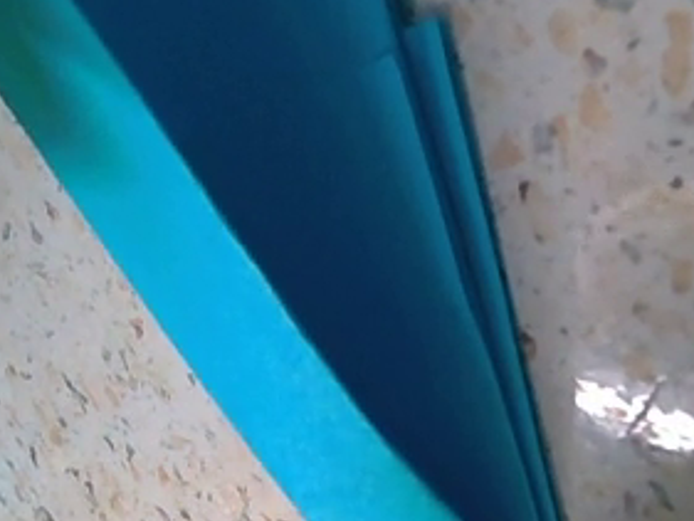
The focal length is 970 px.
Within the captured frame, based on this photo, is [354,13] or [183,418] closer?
[354,13]

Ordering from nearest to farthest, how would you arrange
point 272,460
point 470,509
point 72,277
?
point 470,509
point 272,460
point 72,277

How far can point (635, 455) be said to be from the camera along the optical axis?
70mm

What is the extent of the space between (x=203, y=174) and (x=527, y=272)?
36 millimetres

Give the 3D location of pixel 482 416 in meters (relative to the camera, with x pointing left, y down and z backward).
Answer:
(-0.011, 0.013, -0.079)

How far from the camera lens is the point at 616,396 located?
0.071 metres

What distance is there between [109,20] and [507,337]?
50 mm

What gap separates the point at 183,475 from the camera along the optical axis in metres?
0.126

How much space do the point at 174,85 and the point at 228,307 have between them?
22mm

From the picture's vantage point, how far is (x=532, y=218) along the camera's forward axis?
0.073 metres

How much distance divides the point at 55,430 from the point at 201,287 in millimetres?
61

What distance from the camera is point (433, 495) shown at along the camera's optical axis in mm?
84

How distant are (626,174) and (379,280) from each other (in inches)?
0.98

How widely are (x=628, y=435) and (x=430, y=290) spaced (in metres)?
0.020

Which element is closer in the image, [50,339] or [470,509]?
[470,509]

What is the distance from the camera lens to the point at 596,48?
6.6 cm

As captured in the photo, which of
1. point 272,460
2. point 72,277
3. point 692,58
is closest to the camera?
point 692,58

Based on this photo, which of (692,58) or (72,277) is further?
(72,277)

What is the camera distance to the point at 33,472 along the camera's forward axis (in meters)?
0.165

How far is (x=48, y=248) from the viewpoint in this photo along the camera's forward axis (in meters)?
0.137

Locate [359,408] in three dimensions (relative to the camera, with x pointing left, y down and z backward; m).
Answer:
(-0.001, 0.013, -0.088)

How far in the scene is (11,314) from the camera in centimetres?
15.3

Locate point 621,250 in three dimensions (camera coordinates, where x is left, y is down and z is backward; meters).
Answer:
(-0.019, -0.001, -0.068)
